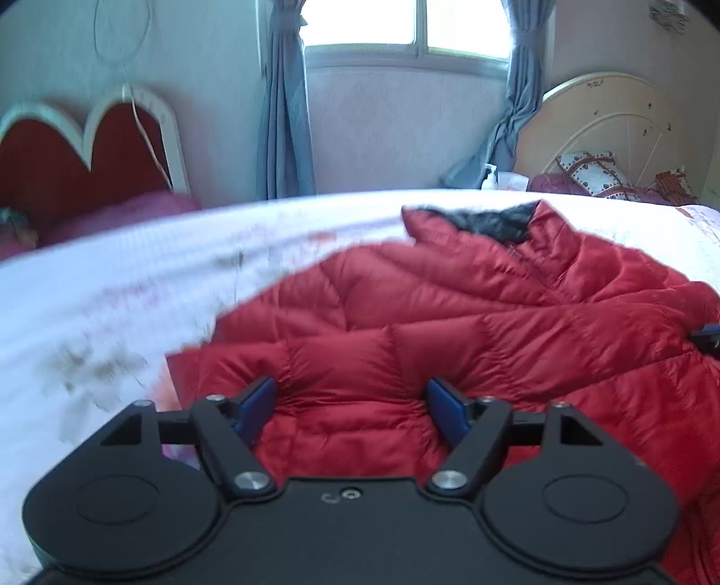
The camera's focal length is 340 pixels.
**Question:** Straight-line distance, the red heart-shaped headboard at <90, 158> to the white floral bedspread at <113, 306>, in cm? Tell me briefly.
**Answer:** About 111.6 cm, straight-line.

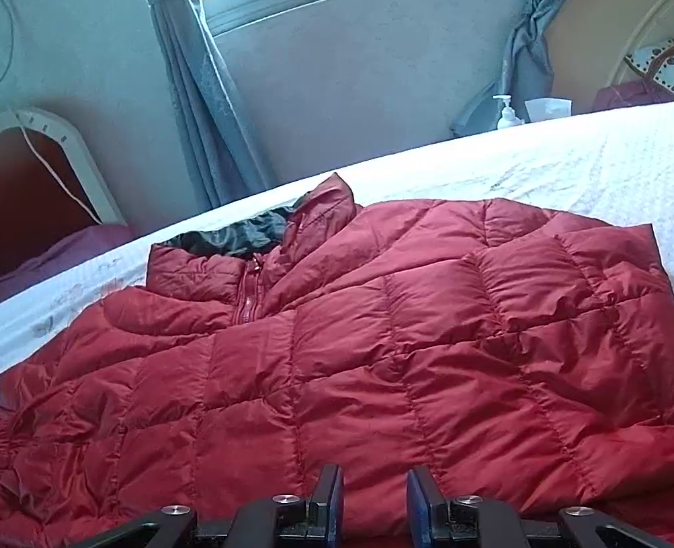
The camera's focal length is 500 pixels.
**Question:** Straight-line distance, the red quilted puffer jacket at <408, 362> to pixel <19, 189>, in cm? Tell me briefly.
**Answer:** About 144.0 cm, straight-line.

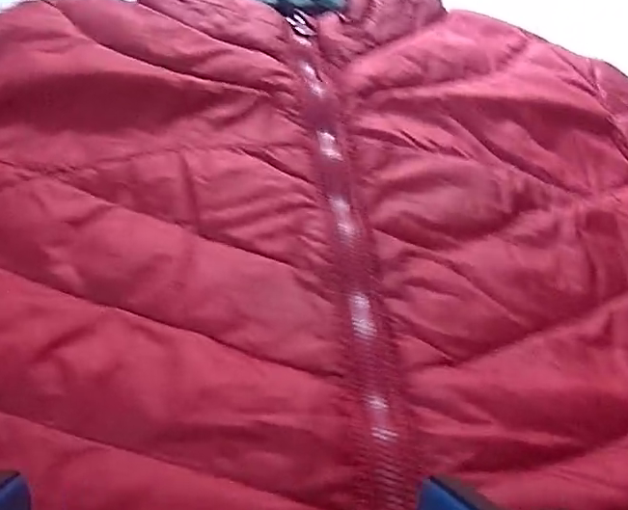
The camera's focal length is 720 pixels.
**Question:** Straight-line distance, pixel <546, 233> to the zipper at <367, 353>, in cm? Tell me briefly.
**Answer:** About 10.6 cm, straight-line.

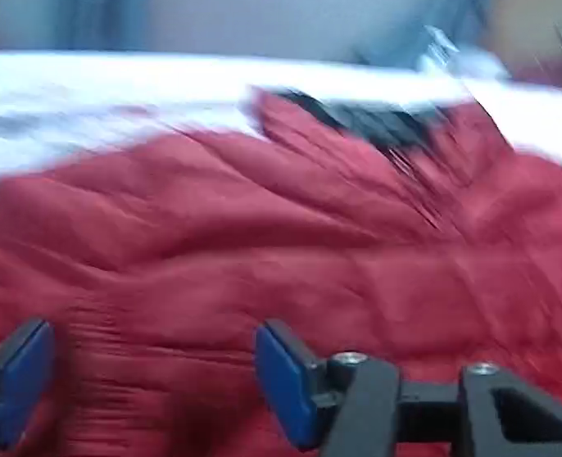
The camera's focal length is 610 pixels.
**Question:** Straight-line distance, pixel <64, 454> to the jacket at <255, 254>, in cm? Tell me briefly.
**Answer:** About 12.2 cm, straight-line.

